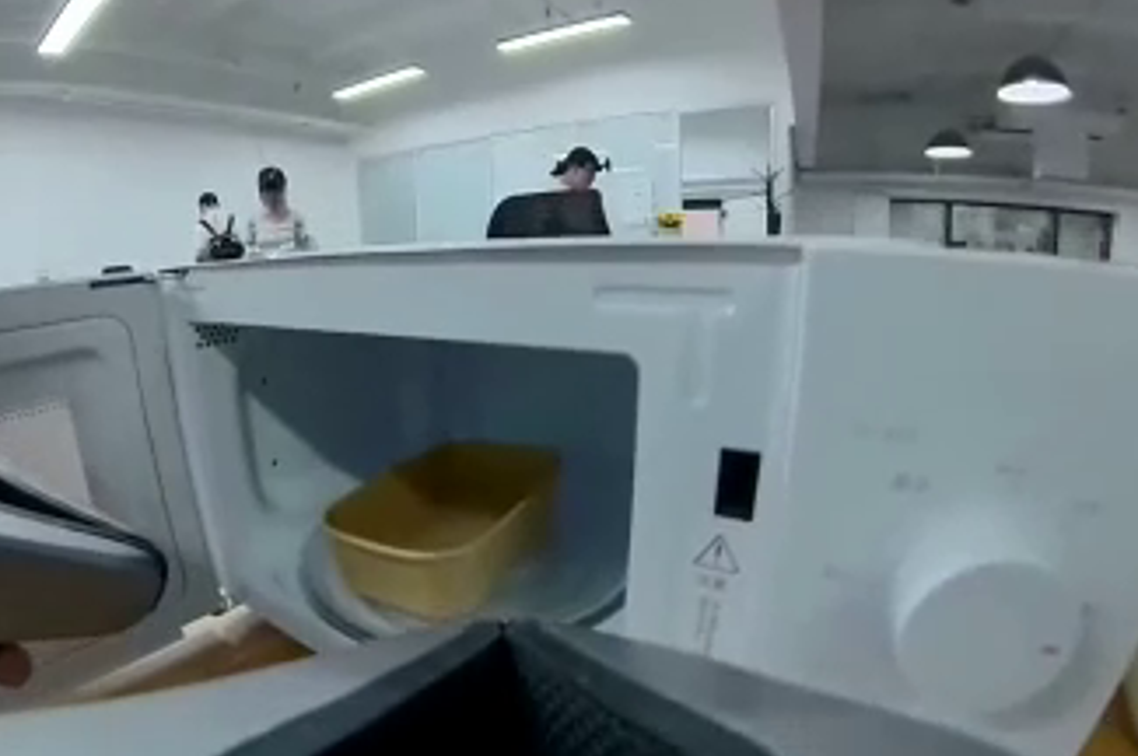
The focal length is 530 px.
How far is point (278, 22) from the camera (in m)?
4.677
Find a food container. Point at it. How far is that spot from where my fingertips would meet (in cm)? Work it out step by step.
Where the fingertips would meet: pixel (468, 610), depth ≈ 10.7 cm
Food container: pixel (439, 526), depth ≈ 36.8 cm
Ahead = object depth - fingertip depth = 36.8 - 10.7 = 26.1 cm
Right of the fingertips ≈ -3.8 cm
Down from the fingertips ≈ 6.5 cm
Distance = √(ahead² + right² + down²) = √(26.1² + (-3.8)² + 6.5²) = 27.2 cm
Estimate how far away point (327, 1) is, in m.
4.412
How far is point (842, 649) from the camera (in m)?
0.134
